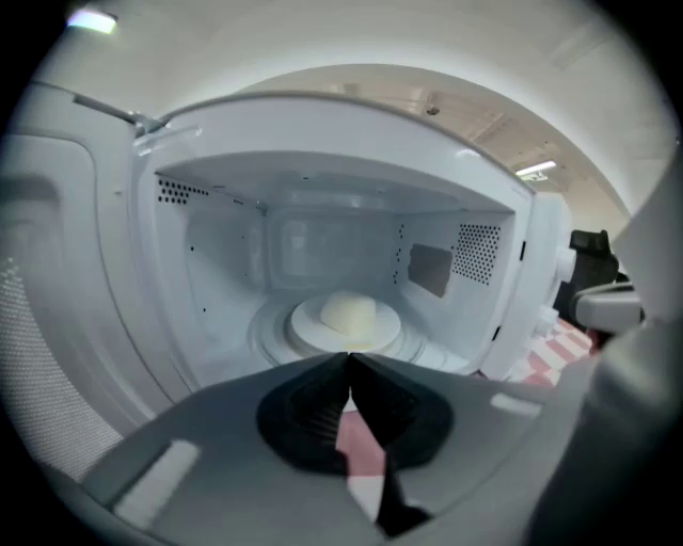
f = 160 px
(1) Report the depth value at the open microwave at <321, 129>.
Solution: approximately 2.5 inches
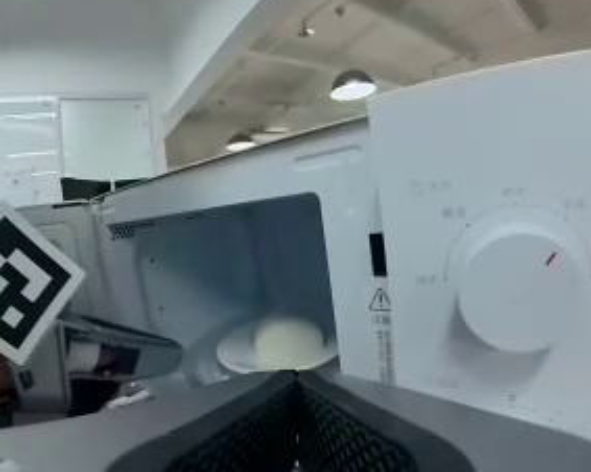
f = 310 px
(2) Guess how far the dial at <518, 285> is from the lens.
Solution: approximately 3.2 inches
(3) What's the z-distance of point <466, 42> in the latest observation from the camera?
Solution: approximately 157.7 inches
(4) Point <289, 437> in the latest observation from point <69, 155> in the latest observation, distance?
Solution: approximately 136.5 inches
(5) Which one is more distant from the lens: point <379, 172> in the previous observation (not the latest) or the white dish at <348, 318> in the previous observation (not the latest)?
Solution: the white dish at <348, 318> in the previous observation (not the latest)
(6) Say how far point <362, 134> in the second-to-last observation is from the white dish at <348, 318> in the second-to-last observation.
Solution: approximately 7.3 inches
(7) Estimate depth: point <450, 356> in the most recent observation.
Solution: approximately 4.3 inches
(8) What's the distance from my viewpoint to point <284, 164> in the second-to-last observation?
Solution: approximately 3.2 inches
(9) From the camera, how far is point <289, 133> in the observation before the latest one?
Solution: approximately 2.5 inches
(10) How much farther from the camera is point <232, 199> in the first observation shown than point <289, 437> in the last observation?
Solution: 2.4 inches
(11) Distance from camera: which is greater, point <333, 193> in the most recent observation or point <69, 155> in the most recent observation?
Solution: point <69, 155> in the most recent observation
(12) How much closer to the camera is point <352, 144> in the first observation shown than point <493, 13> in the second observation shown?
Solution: 125.9 inches
